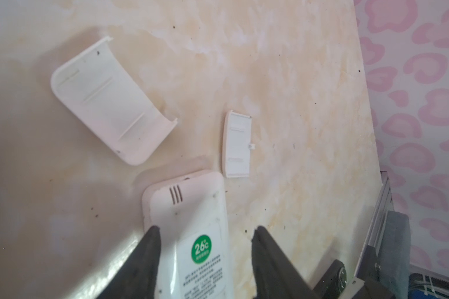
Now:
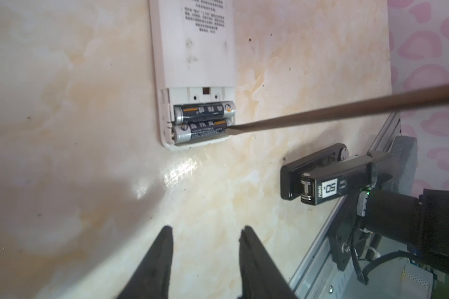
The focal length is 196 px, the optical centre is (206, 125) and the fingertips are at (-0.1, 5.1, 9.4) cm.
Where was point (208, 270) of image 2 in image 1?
out of view
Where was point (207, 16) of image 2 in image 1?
[206, 282]
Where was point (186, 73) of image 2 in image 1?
out of view
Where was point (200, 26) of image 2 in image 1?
[200, 298]
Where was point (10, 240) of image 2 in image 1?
out of view
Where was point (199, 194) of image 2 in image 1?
out of view
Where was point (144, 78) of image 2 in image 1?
out of view
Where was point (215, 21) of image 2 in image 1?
[214, 279]
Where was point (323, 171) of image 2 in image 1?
out of view
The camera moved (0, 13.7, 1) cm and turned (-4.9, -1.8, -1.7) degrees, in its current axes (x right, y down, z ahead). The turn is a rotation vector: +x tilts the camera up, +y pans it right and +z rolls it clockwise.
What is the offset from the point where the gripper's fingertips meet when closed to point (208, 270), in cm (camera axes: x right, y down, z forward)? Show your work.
In image 1: out of view, so can't triangulate
Depth ≈ 14.5 cm
Right of the camera ≈ 0.2 cm
Down from the camera ≈ 10.0 cm
From the fingertips = (right, down, depth) − fingertips = (0.2, 10.0, 14.5) − (-0.1, 5.1, 9.4) = (0.3, 4.9, 5.1) cm
Is that point where the fingertips would close? no
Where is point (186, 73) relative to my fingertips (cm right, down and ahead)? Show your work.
In image 1: out of view, so can't triangulate
Depth ≈ 11.2 cm
Right of the camera ≈ -1.1 cm
Down from the camera ≈ -2.8 cm
From the fingertips = (right, down, depth) − fingertips = (-1.1, -2.8, 11.2) − (-0.1, 5.1, 9.4) = (-1.0, -7.9, 1.8) cm
Is that point where the fingertips would close? no
